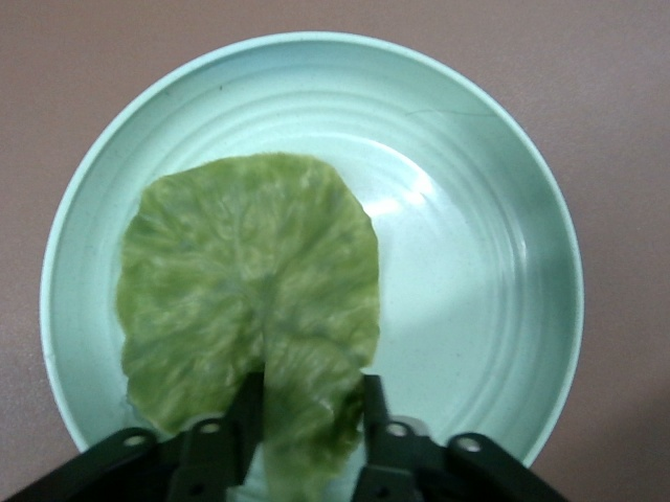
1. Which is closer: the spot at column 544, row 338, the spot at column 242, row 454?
the spot at column 242, row 454
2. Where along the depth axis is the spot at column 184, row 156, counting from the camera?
6.2 in
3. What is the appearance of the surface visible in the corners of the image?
A plain brownish surface
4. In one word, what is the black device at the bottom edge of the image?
Gripper
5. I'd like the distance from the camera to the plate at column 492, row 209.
6.6 in
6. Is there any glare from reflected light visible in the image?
Yes, there is glare
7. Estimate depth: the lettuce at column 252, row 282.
6.0 in
